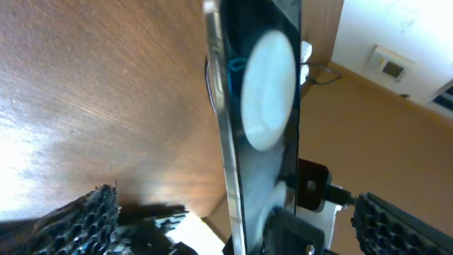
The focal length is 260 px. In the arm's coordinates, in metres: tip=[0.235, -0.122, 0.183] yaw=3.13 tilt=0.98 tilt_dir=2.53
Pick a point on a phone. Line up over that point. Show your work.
Phone: pixel (251, 8)
Where the gripper would land: (6, 9)
Error right in the image ≈ 0.046 m
Error up in the image ≈ 0.046 m
Image right, in the arm's axes = (cos(yaw), sin(yaw)) = (cos(3.13), sin(3.13)) = (-1.000, 0.012)
Image up, in the arm's axes = (-sin(yaw), cos(yaw)) = (-0.012, -1.000)
Move = error right · image right + error up · image up = 0.046 · (-1.000, 0.012) + 0.046 · (-0.012, -1.000) = (-0.047, -0.045) m
Goal = tip + move = (0.235, -0.122) + (-0.047, -0.045) = (0.188, -0.167) m
Distance to move = √((-0.047)² + (-0.045)²) = 0.065 m
Lined up before moving (within 0.02 m)? 0.065 ≥ 0.02, so no
